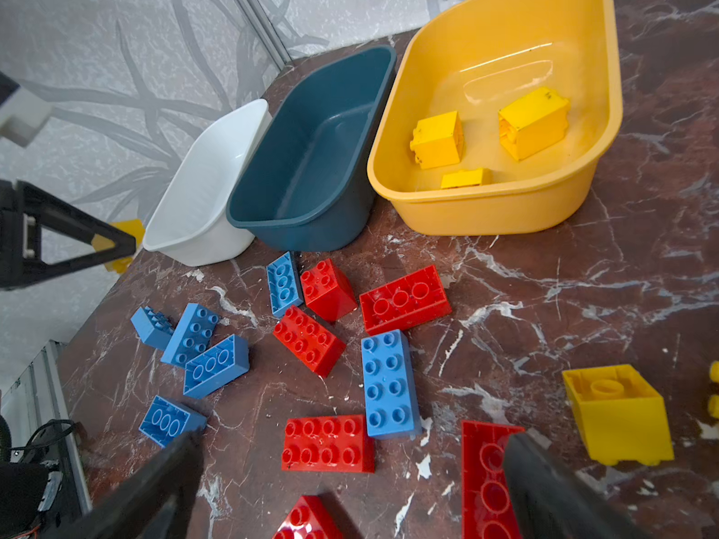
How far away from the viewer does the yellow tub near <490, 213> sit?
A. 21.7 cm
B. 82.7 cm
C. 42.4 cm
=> A
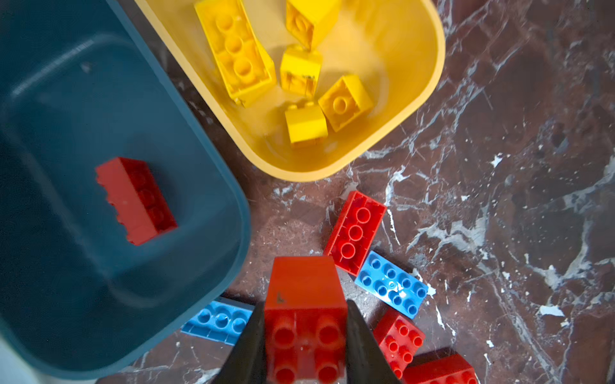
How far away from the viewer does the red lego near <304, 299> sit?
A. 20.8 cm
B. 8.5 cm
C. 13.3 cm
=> B
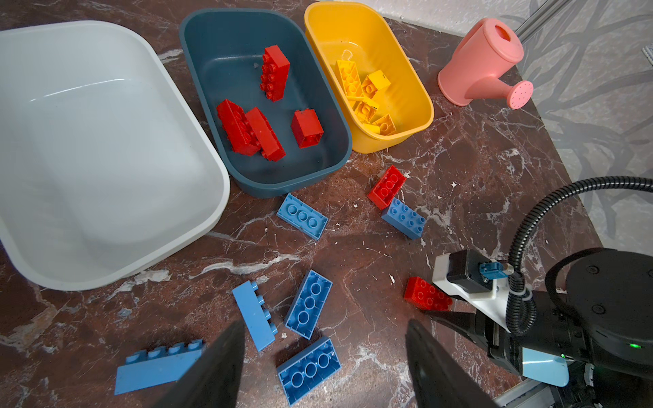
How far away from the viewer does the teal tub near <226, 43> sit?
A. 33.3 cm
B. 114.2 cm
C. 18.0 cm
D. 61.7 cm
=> A
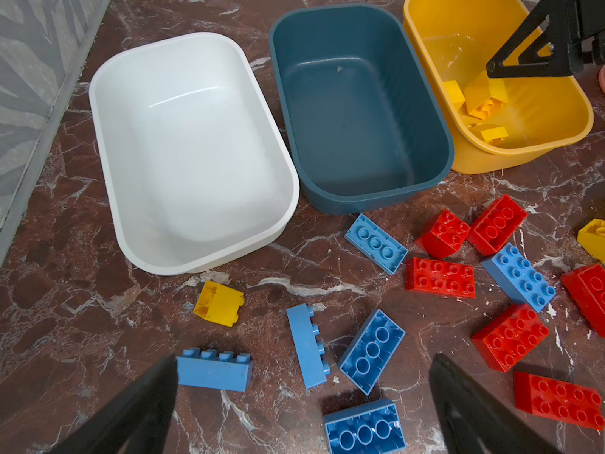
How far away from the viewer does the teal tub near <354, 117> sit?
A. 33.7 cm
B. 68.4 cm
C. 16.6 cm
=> A
